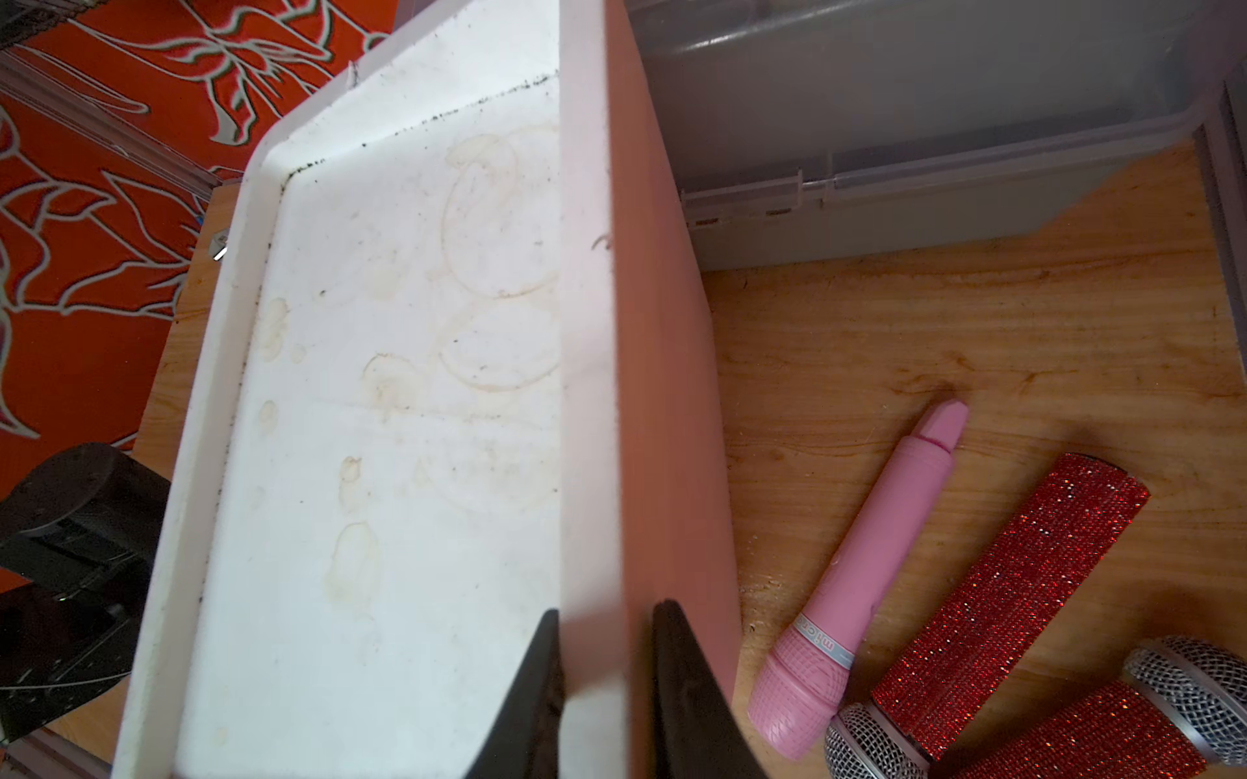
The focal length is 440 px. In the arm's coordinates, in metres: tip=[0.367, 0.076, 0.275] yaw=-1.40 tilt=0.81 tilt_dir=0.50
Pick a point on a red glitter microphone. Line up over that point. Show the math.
Red glitter microphone: at (1132, 723)
Where the gripper would land: (617, 629)
Gap right in the picture ≈ 0.198 m
Gap up in the picture ≈ -0.070 m
Picture right, in the arm's axes = (cos(yaw), sin(yaw)) = (cos(-1.40), sin(-1.40)) = (0.170, -0.985)
Picture up, in the arm's axes = (-sin(yaw), cos(yaw)) = (0.985, 0.170)
Move = gap right × picture right + gap up × picture up = 0.198 × (0.170, -0.985) + (-0.070) × (0.985, 0.170) = (-0.035, -0.207) m
New position = tip + move = (0.367, 0.076) + (-0.035, -0.207) = (0.332, -0.131) m
Distance to move = √((-0.035)² + (-0.207)²) = 0.210 m
Lined up before moving (within 0.02 m)? 0.210 ≥ 0.02, so no
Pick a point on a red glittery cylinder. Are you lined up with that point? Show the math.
Red glittery cylinder: at (955, 663)
Where the gripper would land: (617, 629)
Gap right in the picture ≈ 0.124 m
Gap up in the picture ≈ -0.050 m
Picture right, in the arm's axes = (cos(yaw), sin(yaw)) = (cos(-1.40), sin(-1.40)) = (0.170, -0.985)
Picture up, in the arm's axes = (-sin(yaw), cos(yaw)) = (0.985, 0.170)
Move = gap right × picture right + gap up × picture up = 0.124 × (0.170, -0.985) + (-0.050) × (0.985, 0.170) = (-0.028, -0.131) m
New position = tip + move = (0.367, 0.076) + (-0.028, -0.131) = (0.339, -0.055) m
Distance to move = √((-0.028)² + (-0.131)²) = 0.134 m
Lined up (within 0.02 m)? 0.134 ≥ 0.02, so no
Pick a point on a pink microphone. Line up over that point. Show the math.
Pink microphone: at (799, 688)
Where the gripper would land: (617, 629)
Gap right in the picture ≈ 0.040 m
Gap up in the picture ≈ -0.069 m
Picture right, in the arm's axes = (cos(yaw), sin(yaw)) = (cos(-1.40), sin(-1.40)) = (0.170, -0.985)
Picture up, in the arm's axes = (-sin(yaw), cos(yaw)) = (0.985, 0.170)
Move = gap right × picture right + gap up × picture up = 0.040 × (0.170, -0.985) + (-0.069) × (0.985, 0.170) = (-0.061, -0.051) m
New position = tip + move = (0.367, 0.076) + (-0.061, -0.051) = (0.306, 0.025) m
Distance to move = √((-0.061)² + (-0.051)²) = 0.080 m
Lined up before moving (within 0.02 m)? 0.080 ≥ 0.02, so no
